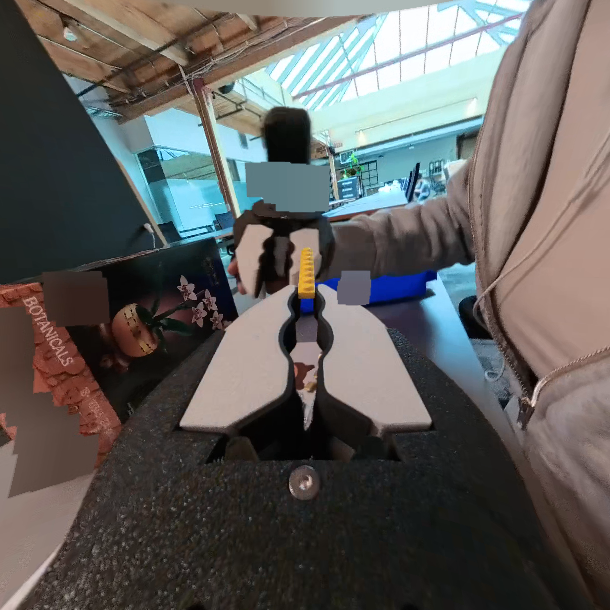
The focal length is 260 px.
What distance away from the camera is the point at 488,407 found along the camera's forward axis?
24.2cm

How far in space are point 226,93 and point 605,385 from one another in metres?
6.114

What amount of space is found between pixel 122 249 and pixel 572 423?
54.0 centimetres

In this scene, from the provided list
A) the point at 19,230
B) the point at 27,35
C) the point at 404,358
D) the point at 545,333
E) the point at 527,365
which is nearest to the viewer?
the point at 404,358

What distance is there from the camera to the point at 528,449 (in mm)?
195

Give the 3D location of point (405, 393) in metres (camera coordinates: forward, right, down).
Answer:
(0.071, 0.028, 0.025)

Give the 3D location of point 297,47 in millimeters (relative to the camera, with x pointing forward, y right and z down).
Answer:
(3561, -99, -3578)

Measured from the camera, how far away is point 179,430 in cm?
6.3

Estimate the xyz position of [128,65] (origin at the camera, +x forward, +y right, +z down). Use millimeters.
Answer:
(3663, -2526, -3422)

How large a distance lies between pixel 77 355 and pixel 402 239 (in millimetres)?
402

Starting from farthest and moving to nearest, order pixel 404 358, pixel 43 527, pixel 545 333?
pixel 43 527
pixel 545 333
pixel 404 358

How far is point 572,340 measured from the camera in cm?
14.6

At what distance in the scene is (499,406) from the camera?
24.0 centimetres

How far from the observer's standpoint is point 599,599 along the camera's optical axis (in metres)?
0.132

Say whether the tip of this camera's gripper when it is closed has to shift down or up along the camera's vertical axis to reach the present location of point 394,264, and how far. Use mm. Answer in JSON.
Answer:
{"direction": "up", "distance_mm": 52}

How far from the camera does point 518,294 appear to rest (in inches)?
7.64

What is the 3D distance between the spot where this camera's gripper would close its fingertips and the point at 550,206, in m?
0.175

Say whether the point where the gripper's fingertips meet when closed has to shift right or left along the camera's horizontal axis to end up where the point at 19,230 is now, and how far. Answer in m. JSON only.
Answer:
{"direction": "left", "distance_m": 0.345}

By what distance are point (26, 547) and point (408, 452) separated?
1.060ft

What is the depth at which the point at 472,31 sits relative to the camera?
4382 millimetres

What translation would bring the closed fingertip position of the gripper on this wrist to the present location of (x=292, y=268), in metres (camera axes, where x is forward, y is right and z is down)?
(0.057, -0.010, -0.019)

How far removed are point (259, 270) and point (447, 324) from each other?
0.328 m

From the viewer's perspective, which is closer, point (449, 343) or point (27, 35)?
point (449, 343)

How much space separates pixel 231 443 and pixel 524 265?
23.0cm

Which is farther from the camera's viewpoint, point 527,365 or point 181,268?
point 181,268

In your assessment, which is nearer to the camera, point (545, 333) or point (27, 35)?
point (545, 333)

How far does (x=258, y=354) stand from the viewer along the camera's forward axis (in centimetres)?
8.5
